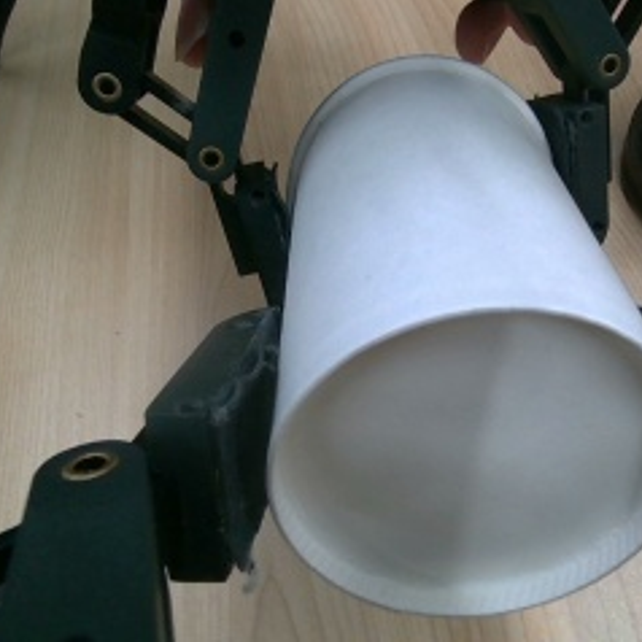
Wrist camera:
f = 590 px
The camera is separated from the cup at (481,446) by 7.3 cm.
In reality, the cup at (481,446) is 4.8 cm wide.
